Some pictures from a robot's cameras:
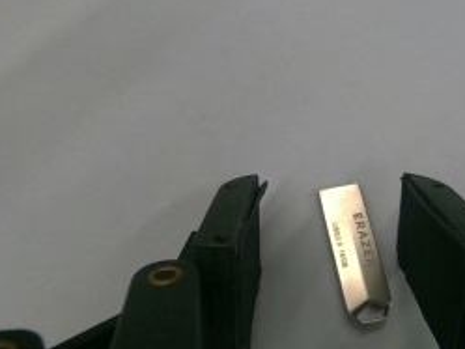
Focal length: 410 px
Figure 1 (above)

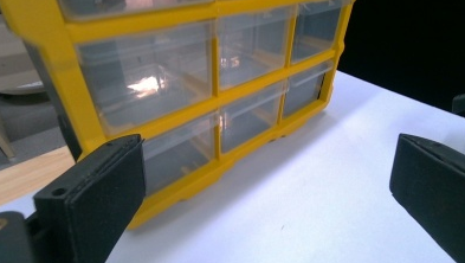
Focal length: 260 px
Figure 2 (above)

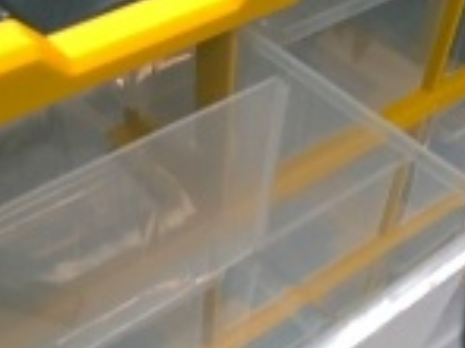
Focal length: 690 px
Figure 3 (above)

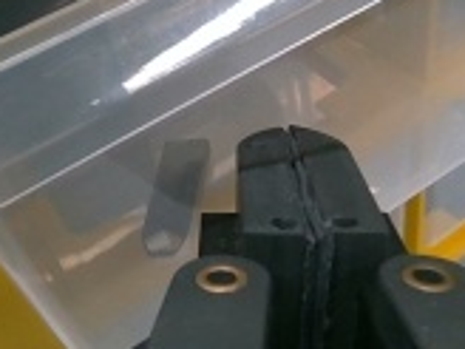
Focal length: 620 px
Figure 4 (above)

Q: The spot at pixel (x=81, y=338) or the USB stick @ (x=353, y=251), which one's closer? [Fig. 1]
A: Pretty sure it's the spot at pixel (x=81, y=338).
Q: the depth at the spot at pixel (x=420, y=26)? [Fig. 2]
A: Around 778 mm.
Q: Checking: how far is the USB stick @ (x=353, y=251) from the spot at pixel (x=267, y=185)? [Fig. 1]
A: Close to 31 mm.
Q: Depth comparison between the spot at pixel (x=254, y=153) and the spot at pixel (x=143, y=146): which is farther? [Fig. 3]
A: The spot at pixel (x=254, y=153) is further.
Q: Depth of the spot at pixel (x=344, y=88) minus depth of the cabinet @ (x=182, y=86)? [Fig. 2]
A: Roughly 313 mm farther from the camera.
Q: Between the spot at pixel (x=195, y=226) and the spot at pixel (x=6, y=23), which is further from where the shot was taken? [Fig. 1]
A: I'd go with the spot at pixel (x=6, y=23).
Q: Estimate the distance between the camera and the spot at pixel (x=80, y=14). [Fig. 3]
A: The depth is 180 mm.
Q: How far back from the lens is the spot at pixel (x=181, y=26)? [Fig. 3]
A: I'd estimate 183 mm.
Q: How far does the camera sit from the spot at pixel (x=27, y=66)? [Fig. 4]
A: It's about 69 mm away.
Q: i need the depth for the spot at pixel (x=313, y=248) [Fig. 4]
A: About 83 mm from the camera.
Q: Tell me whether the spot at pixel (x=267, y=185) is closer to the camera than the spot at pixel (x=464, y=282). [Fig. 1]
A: No
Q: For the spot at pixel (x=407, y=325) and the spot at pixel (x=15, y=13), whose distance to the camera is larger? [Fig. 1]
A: The more distant is the spot at pixel (x=15, y=13).
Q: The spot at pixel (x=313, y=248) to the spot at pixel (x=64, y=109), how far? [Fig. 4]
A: About 37 mm, straight-line.
